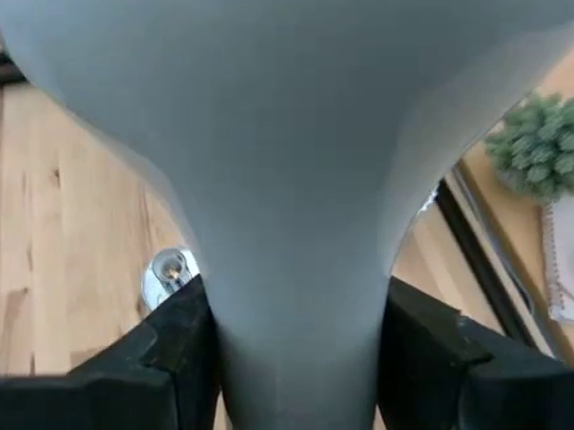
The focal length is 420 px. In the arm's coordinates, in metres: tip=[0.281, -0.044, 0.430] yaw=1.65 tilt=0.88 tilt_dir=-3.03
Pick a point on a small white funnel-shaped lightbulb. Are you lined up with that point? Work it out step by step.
Small white funnel-shaped lightbulb: at (292, 178)
Spot straight below the gripper: (291, 284)
Error right in the image: about -0.002 m
Error up in the image: about -0.004 m
Image right, in the arm's axes = (cos(yaw), sin(yaw)) = (cos(1.65), sin(1.65)) = (-0.079, 0.997)
Image up, in the arm's axes = (-sin(yaw), cos(yaw)) = (-0.997, -0.079)
Move = error right * image right + error up * image up = -0.002 * (-0.079, 0.997) + (-0.004) * (-0.997, -0.079) = (0.004, -0.002) m
Goal = tip + move = (0.281, -0.044) + (0.004, -0.002) = (0.285, -0.046) m
Length of the move = sqrt(0.004^2 + (-0.002)^2) = 0.004 m
Lined up (within 0.02 m)? 0.004 < 0.02, so yes
